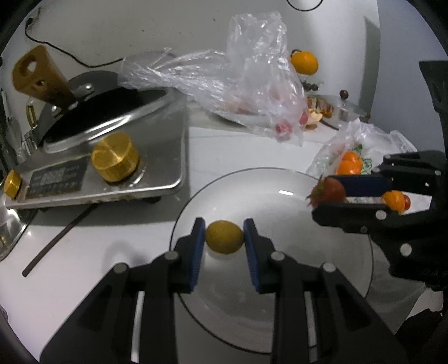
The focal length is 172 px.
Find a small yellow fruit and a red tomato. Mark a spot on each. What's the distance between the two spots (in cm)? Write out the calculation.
Small yellow fruit: pixel (224, 237), depth ≈ 10.5 cm
Red tomato: pixel (329, 190), depth ≈ 10.0 cm
Gap in the image plane ≈ 7.6 cm
Depth gap = 10.5 − 10.0 = 0.5 cm
Straight-line distance = √(gap in the image plane² + depth gap²) = √(7.6² + 0.5²) = 7.6 cm
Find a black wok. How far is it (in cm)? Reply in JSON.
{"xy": [92, 111], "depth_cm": 19.3}
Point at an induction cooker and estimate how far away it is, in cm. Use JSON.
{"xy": [112, 168], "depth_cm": 10.7}
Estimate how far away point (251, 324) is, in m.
0.09
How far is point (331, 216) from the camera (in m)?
0.09
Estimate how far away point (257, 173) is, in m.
0.18
